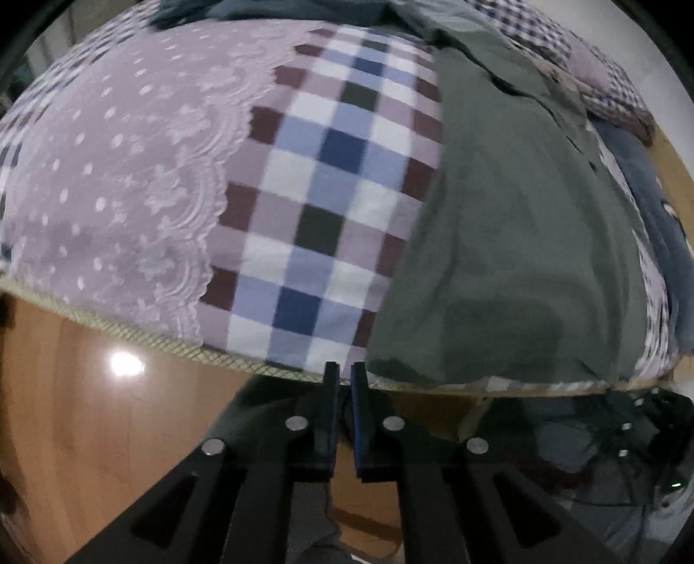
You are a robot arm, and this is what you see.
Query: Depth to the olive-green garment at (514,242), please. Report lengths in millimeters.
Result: Depth: 172 mm.
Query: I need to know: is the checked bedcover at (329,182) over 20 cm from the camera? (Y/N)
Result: N
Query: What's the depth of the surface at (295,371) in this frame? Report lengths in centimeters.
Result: Estimated at 17.5 cm.
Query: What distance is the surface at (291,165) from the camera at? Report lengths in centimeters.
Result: 14.6 cm.
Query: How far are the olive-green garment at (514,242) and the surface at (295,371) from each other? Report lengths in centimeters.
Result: Roughly 18.4 cm in a straight line.
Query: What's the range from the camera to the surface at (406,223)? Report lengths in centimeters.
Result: I'd estimate 16.7 cm.
